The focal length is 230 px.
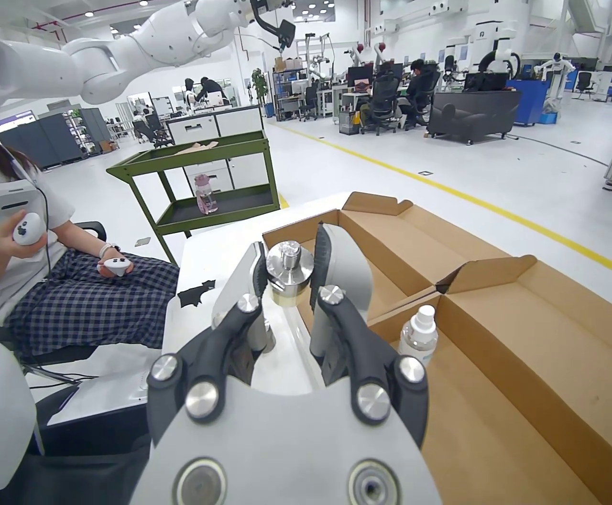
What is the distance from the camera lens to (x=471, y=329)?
0.980ft

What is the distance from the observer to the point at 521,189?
5.843 ft

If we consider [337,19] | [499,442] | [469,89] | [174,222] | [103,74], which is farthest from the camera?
[337,19]

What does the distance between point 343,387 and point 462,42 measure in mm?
4652

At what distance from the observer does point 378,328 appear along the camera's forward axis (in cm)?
32.3

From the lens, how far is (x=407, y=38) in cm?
494.0

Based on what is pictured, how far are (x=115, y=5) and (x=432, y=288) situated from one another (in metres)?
7.942

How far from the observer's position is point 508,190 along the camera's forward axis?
5.896 feet

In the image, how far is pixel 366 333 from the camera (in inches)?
3.00

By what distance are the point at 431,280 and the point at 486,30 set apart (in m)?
3.671

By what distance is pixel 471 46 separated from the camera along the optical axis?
2741 millimetres

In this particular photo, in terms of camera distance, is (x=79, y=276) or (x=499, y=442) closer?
(x=499, y=442)

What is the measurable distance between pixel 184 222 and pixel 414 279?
1.087 meters

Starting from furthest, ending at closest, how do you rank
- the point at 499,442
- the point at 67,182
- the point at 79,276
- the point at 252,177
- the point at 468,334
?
the point at 67,182 > the point at 252,177 > the point at 79,276 > the point at 468,334 > the point at 499,442

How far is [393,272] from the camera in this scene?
44.0 centimetres

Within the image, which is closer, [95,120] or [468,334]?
[468,334]

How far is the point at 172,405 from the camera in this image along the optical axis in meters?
0.061

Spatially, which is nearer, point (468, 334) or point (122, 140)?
point (468, 334)

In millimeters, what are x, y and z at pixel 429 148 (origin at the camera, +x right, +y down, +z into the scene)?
(1761, -1254, 2964)

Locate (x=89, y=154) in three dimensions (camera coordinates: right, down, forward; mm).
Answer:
(-4539, -1928, 4820)

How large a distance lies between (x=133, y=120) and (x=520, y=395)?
704.5 cm

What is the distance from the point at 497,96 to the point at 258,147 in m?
3.225

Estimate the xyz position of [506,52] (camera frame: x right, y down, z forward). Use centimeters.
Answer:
(227.9, -205.6, 218.8)
